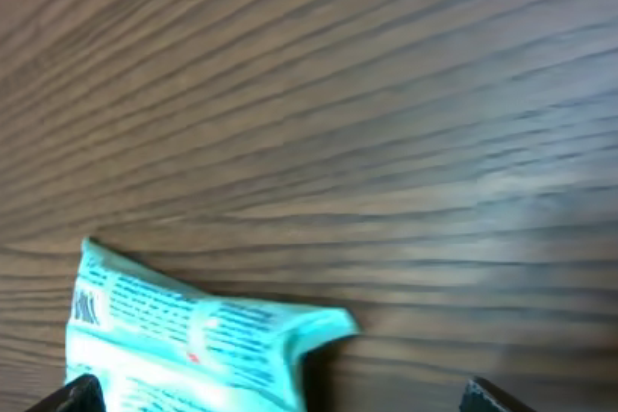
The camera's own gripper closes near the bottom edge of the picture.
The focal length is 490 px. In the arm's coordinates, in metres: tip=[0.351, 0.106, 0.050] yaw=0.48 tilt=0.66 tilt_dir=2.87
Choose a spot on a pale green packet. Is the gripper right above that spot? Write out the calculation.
Pale green packet: pixel (190, 353)
Spot straight below the gripper: (377, 342)
Offset right in the picture ≈ -0.051 m
Offset up in the picture ≈ -0.005 m
Picture right, in the arm's axes = (cos(yaw), sin(yaw)) = (cos(0.48), sin(0.48)) = (0.887, 0.462)
Picture up, in the arm's axes = (-sin(yaw), cos(yaw)) = (-0.462, 0.887)
Move = offset right * picture right + offset up * picture up = -0.051 * (0.887, 0.462) + (-0.005) * (-0.462, 0.887) = (-0.043, -0.028) m
Target = tip + move = (0.351, 0.106) + (-0.043, -0.028) = (0.308, 0.078) m
Distance to move = sqrt((-0.043)^2 + (-0.028)^2) = 0.051 m
Lined up (within 0.02 m)? 0.051 >= 0.02, so no
